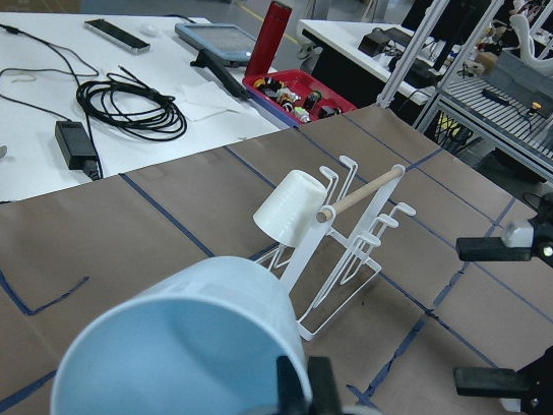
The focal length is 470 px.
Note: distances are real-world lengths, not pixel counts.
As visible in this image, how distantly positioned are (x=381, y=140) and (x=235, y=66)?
1.622 feet

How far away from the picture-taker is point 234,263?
188 millimetres

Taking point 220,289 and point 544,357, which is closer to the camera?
point 220,289

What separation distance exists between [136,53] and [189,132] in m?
0.351

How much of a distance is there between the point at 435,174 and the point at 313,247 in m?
0.741

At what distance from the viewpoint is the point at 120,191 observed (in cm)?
69.3

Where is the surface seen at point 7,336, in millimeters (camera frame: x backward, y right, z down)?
(-463, -267, 128)

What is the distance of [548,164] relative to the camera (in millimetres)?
1674

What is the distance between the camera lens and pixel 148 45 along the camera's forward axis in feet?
4.197

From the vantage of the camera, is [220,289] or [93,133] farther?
[93,133]

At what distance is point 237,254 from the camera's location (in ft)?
2.251

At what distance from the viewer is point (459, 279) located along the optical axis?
867mm

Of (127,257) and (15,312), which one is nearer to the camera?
(15,312)

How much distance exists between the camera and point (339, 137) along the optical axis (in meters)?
1.144

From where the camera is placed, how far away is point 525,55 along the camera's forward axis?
2.276m

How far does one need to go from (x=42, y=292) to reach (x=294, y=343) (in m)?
0.463

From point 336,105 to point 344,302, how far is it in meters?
0.888

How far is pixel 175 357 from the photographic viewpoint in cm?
19.6

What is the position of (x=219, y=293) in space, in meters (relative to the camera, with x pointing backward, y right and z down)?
(-0.142, -0.017, 0.026)

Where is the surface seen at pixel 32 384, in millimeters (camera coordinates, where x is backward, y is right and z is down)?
(-437, -229, 166)

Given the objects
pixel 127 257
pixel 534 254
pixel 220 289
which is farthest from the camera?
pixel 127 257

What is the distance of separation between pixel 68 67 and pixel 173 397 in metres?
1.045

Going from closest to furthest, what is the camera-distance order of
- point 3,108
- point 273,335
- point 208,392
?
point 273,335 < point 208,392 < point 3,108
